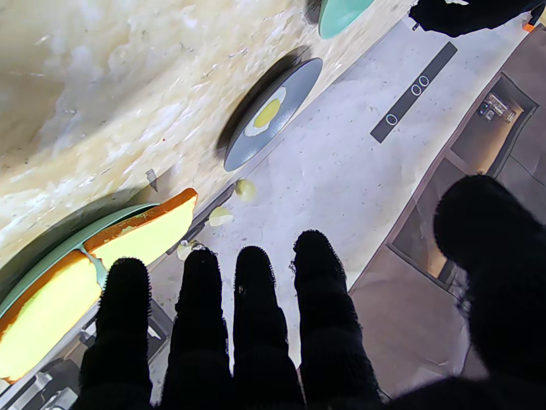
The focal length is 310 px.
How far away from the viewer does pixel [381, 312] sit? No need to be exact. Don't use digits.
sixty-two centimetres
From the camera, how far is pixel [398, 147]? No need to be exact. Don't use digits.
seventy-five centimetres
Kindly provide the distance between pixel [381, 312] and pixel [179, 134]. No need to be exact. Don't use digits.
fifty-four centimetres
Which is nearest the camera out of pixel [71, 172] and pixel [119, 204]?
pixel [71, 172]
Give me the range from the camera to pixel [179, 134]. No need to be exact. Don't use digits.
twenty-six centimetres
how far away is pixel [205, 97] from pixel [387, 176]
No need to be exact. Don't use digits.
fifty-seven centimetres
depth from camera for pixel [387, 176]
No need to be exact. Don't use digits.
seventy-two centimetres
